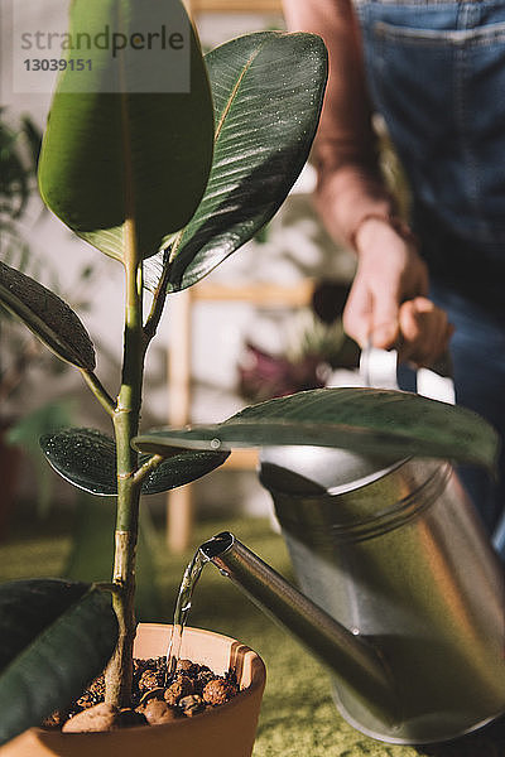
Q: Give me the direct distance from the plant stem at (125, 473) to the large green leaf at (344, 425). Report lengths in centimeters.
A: My estimate is 21.2 centimeters.
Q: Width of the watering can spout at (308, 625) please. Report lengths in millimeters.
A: Probably around 31 millimeters.
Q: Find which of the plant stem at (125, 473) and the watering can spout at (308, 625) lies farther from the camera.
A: The watering can spout.
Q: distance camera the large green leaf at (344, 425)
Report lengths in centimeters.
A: About 68.9 centimeters from the camera.
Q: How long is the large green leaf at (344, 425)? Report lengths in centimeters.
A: 20.3 centimeters, roughly.
